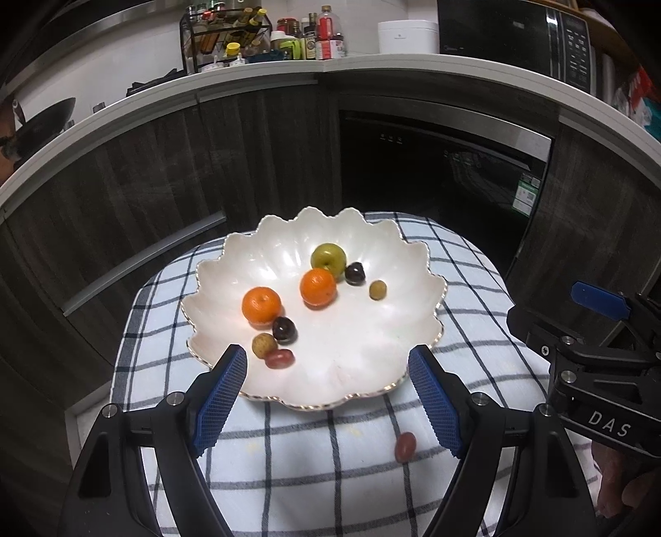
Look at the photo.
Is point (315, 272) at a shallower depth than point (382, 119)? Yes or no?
Yes.

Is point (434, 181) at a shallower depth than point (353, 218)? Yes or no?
No.

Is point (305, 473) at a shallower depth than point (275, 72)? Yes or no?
Yes.

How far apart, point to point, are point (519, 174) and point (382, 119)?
Roughly 14.6 inches.

